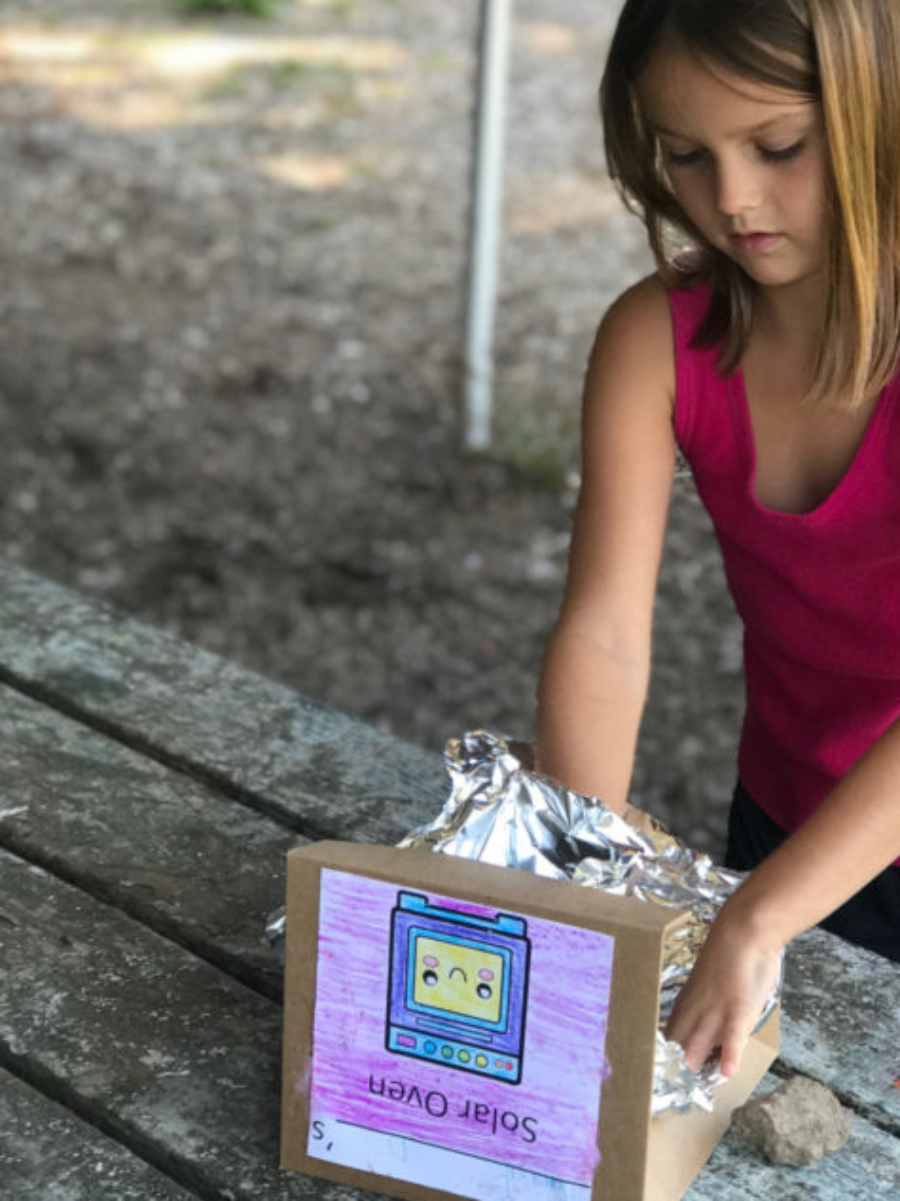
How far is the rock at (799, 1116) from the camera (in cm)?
117.0
